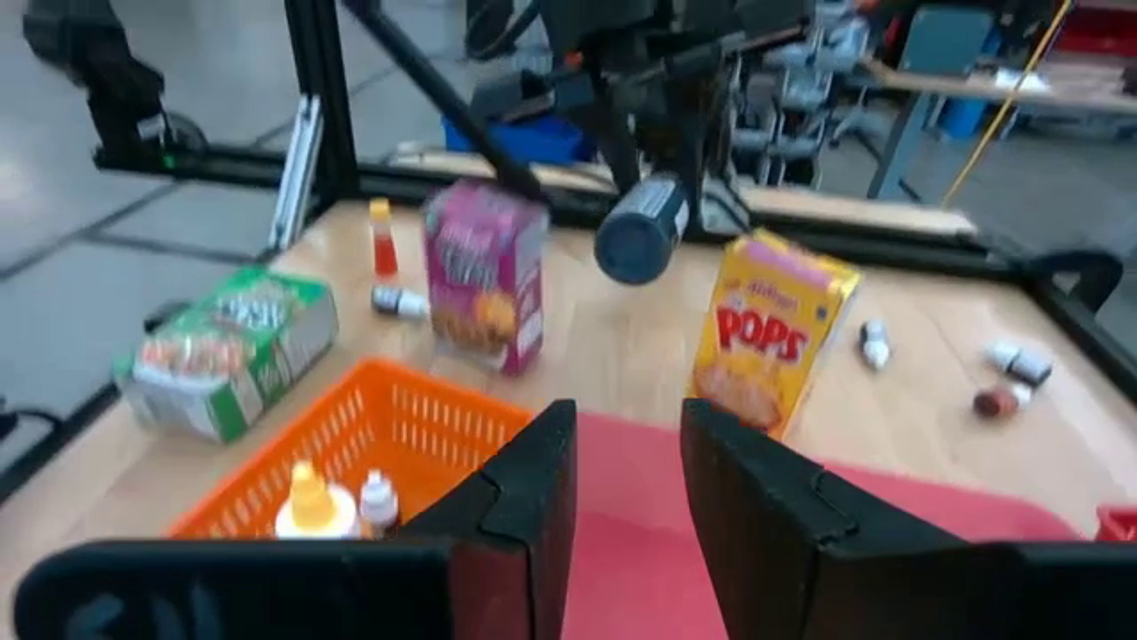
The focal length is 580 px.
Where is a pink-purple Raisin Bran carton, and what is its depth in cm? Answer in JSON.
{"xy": [487, 228], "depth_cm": 35.9}
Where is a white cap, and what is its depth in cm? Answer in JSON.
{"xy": [1001, 352], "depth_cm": 46.7}
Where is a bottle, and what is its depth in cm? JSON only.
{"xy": [317, 516], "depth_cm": 19.8}
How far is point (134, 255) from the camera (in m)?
2.093
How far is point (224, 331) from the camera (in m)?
0.363
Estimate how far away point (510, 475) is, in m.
0.073
